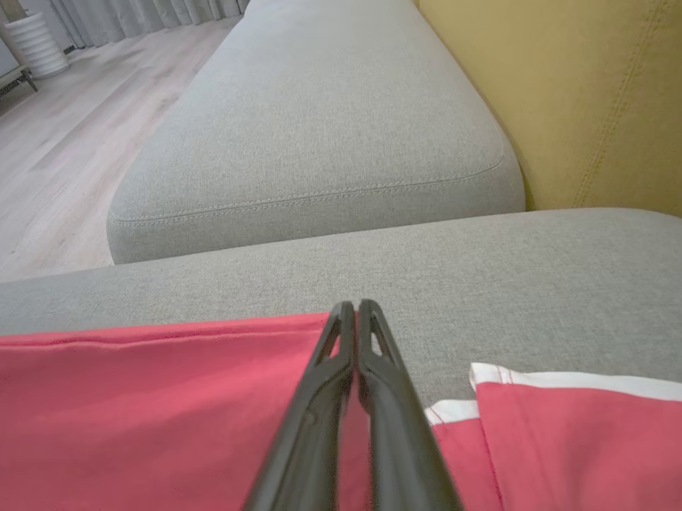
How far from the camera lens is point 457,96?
512mm

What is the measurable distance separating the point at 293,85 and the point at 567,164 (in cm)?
41.4

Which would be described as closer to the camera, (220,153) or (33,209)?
(220,153)

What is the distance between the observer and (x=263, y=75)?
632mm

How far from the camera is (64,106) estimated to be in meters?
1.990

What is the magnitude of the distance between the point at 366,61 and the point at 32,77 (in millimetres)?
3038

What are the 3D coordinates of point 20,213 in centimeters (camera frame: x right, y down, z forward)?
(-109.8, -14.5, 120.9)

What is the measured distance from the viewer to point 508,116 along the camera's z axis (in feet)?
1.604

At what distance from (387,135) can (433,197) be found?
0.102 meters

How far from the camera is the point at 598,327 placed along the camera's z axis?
0.664 feet

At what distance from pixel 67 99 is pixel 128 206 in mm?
2278

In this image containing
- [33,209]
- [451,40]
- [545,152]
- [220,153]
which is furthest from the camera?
[33,209]

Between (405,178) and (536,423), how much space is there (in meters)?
0.315

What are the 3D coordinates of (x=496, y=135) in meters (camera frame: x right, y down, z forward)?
(0.197, -0.152, 0.447)

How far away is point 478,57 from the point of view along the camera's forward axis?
1.976ft

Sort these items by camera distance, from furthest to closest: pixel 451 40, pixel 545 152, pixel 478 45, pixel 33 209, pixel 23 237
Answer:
pixel 33 209, pixel 23 237, pixel 451 40, pixel 478 45, pixel 545 152

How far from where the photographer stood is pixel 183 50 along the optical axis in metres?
2.457

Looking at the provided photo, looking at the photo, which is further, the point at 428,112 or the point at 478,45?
the point at 478,45

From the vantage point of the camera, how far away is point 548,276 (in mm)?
237

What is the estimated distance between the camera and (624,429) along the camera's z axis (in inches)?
5.01

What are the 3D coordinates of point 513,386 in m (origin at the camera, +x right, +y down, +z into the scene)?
(0.078, 0.059, 0.150)

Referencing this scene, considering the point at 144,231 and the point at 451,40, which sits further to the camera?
the point at 451,40

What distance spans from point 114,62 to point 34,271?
2.223 metres
